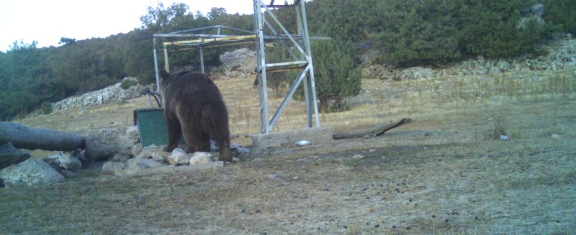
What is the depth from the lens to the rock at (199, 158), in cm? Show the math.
Opposite edges: (189, 160), (213, 157)
True size across the line of sight ≈ 40.8 cm
Size in the image = √((213 - 189)² + (160 - 157)²) = 24 px
Focal length ≈ 500 px
Distance = focal length × true size / size in the image = 500 × 40.8 / 24 = 850.0 cm
